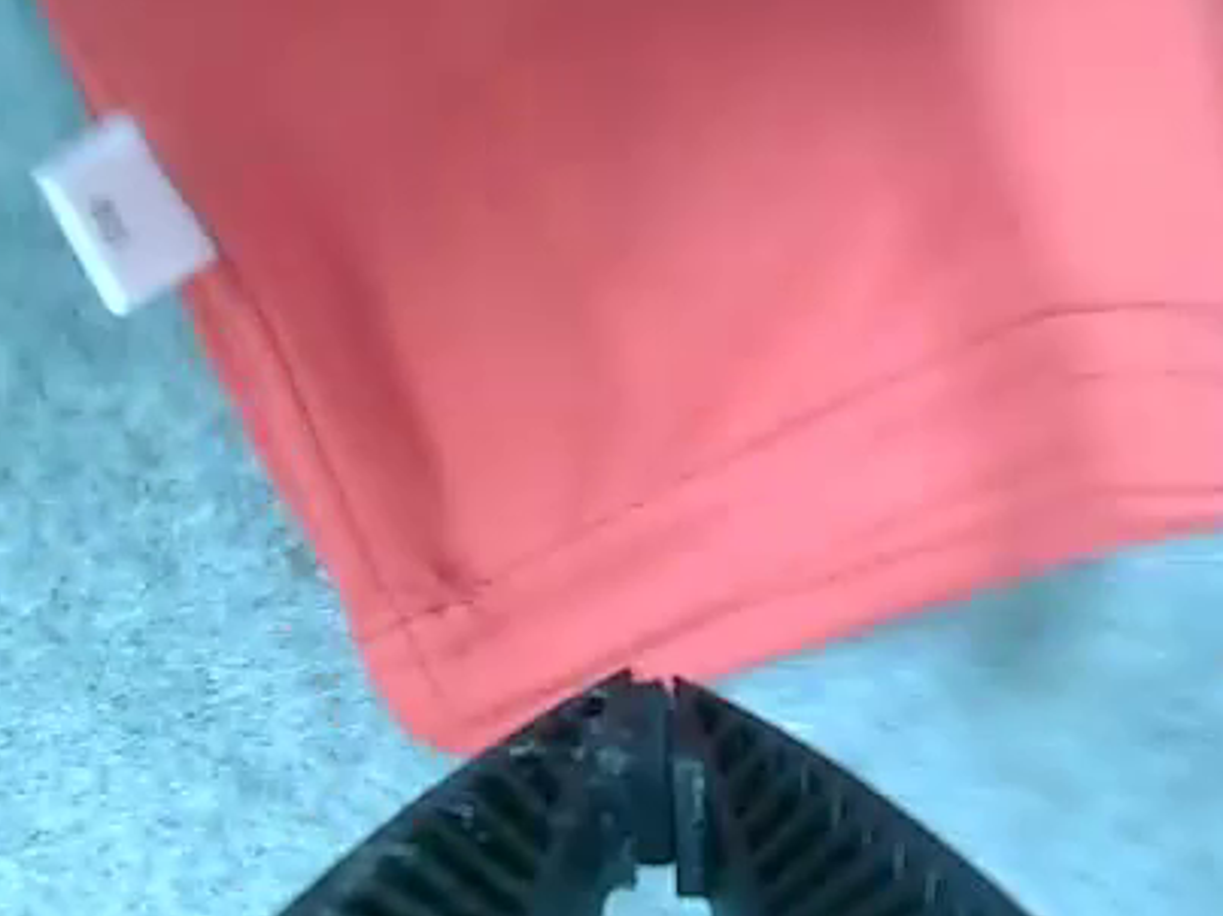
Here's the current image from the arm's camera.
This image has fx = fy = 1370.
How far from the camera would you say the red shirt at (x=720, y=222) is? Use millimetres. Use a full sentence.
Seen from the camera, the red shirt at (x=720, y=222) lies at a depth of 184 mm.
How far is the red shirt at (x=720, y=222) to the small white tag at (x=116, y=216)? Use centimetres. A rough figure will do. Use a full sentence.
The Euclidean distance from the red shirt at (x=720, y=222) to the small white tag at (x=116, y=216) measures 8 cm.
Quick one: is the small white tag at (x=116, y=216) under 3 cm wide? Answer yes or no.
yes
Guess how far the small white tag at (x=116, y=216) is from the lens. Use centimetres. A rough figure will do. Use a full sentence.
The range from the camera to the small white tag at (x=116, y=216) is 18 cm.
